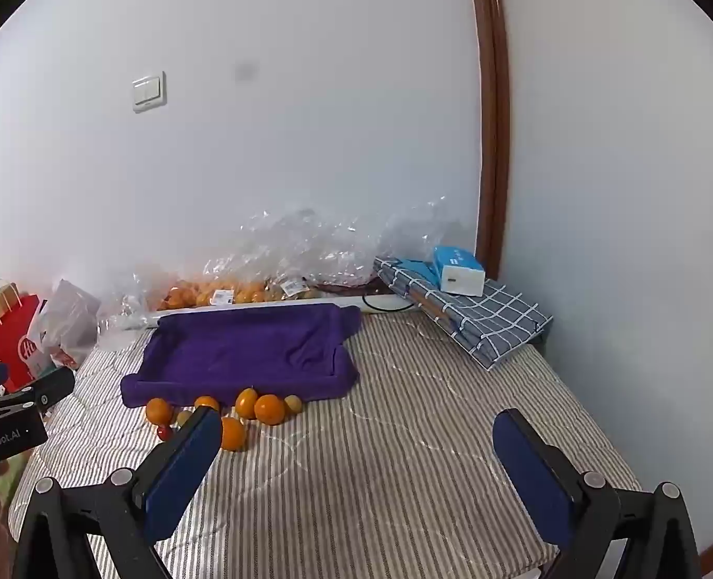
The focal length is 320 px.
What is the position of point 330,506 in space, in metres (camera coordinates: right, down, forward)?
(-0.028, 0.226, 0.280)

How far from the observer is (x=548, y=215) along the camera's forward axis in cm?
55.4

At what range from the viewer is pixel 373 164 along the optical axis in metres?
0.69

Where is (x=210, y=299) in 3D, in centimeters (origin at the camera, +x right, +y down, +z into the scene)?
(-31.7, 1.8, 65.0)

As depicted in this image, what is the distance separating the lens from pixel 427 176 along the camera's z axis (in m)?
0.72

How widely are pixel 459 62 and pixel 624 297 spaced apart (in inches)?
24.42

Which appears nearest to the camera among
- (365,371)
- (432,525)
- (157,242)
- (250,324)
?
(432,525)

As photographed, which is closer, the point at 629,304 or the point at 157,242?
the point at 629,304

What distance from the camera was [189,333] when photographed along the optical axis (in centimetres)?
55.8

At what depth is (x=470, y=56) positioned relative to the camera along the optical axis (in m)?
0.59

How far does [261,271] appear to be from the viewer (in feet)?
2.27

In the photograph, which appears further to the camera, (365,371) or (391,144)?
(391,144)

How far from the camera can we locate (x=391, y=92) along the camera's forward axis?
2.037 ft

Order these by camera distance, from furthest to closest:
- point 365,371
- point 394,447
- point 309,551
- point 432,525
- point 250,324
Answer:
point 250,324 → point 365,371 → point 394,447 → point 432,525 → point 309,551

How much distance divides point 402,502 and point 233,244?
0.63 m

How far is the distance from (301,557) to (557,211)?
67.5 cm

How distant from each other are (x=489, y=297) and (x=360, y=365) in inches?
12.01

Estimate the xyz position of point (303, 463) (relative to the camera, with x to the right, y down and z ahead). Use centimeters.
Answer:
(-6.2, 20.1, 33.0)

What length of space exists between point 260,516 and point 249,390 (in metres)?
0.17

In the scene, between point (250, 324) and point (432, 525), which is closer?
point (432, 525)

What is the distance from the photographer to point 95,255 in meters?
0.64

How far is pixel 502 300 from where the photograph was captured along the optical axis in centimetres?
59.5

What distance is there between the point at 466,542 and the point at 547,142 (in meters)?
0.67
